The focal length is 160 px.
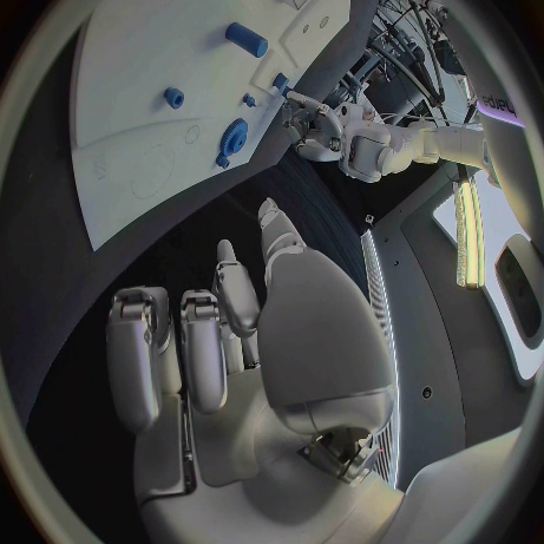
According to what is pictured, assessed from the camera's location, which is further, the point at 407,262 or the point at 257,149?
the point at 407,262

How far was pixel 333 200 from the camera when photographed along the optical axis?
2.387m

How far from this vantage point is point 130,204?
138mm

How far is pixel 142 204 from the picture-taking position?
0.520 feet

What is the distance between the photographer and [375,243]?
2.215m

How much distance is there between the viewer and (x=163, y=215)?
232 mm

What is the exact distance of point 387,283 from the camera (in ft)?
5.444

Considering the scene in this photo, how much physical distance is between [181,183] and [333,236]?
195.9 centimetres

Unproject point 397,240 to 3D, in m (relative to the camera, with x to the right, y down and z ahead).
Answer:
(1.781, -0.368, 1.845)

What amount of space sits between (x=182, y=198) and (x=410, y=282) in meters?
2.046

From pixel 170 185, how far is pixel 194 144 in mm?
59

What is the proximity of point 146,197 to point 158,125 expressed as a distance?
0.272ft

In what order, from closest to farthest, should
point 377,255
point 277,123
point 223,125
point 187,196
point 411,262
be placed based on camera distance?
1. point 223,125
2. point 187,196
3. point 277,123
4. point 411,262
5. point 377,255

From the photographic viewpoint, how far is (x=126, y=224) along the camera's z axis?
0.149 metres

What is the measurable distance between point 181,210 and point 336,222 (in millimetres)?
2217

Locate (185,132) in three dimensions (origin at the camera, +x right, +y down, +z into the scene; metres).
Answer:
(-0.103, -0.136, 0.148)

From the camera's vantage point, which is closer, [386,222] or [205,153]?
[205,153]

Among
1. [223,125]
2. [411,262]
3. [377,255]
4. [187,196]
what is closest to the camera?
[223,125]

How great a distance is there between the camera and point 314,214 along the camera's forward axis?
5.942ft

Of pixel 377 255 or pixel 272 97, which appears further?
pixel 377 255

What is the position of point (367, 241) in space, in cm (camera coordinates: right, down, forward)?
(163.0, -42.2, 241.8)

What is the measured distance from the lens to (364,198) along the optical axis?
233.2 centimetres

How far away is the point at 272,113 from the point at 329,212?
201.2 centimetres
